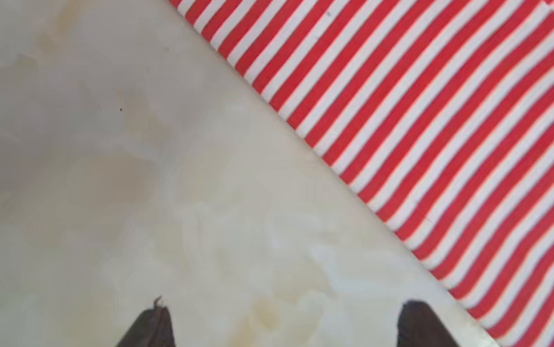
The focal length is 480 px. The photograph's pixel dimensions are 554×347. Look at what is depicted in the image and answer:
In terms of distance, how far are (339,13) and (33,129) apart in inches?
5.45

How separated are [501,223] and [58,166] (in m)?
0.181

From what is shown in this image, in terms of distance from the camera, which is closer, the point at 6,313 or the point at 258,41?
the point at 258,41

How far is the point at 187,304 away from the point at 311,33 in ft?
0.380

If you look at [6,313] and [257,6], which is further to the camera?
[6,313]

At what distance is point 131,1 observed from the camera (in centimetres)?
19.0

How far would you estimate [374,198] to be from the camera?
191mm

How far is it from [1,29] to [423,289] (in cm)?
20.3

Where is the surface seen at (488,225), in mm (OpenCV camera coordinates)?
(81, 16, 190)

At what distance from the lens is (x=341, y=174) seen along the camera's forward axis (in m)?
0.191

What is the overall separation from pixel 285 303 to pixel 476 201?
0.084 m

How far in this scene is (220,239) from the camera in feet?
0.674

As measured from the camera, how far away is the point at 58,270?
0.217 metres

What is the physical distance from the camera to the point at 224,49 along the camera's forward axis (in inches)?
7.41

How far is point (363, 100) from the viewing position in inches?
7.32

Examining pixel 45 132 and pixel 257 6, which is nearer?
pixel 257 6

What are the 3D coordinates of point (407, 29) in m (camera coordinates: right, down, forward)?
(0.051, -0.053, 0.179)

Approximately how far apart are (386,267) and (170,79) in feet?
0.366

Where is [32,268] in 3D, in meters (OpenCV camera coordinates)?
(-0.106, 0.036, 0.218)

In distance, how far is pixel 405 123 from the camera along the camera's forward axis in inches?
7.33

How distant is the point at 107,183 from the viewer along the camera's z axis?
0.679 feet
